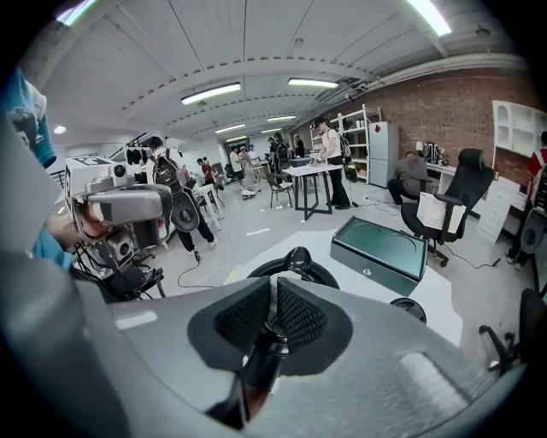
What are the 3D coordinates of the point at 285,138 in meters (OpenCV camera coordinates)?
(0.540, -3.365, 5.202)

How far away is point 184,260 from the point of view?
5.470 feet

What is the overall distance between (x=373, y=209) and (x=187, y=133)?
649.4 centimetres

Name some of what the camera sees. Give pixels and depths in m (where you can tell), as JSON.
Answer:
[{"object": "dark handle", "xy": [255, 369]}, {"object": "green box", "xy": [379, 248], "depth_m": 0.257}]

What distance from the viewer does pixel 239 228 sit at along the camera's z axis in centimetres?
217.6

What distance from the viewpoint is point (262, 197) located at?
339.9 centimetres

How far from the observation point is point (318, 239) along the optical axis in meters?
0.454

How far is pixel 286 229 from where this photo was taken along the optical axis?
185.5 centimetres

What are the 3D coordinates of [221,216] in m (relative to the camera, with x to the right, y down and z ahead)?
(-1.134, 0.053, 2.707)

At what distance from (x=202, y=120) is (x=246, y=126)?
1.795 m

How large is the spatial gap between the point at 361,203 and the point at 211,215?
8.889ft

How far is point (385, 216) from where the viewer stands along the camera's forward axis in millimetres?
1555

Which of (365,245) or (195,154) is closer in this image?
(365,245)

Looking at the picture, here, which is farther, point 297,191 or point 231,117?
point 231,117

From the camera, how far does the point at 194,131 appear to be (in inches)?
167.74

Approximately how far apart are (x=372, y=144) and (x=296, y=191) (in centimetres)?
228.0

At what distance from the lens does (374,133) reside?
2.173 meters

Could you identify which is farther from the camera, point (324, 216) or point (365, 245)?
point (324, 216)
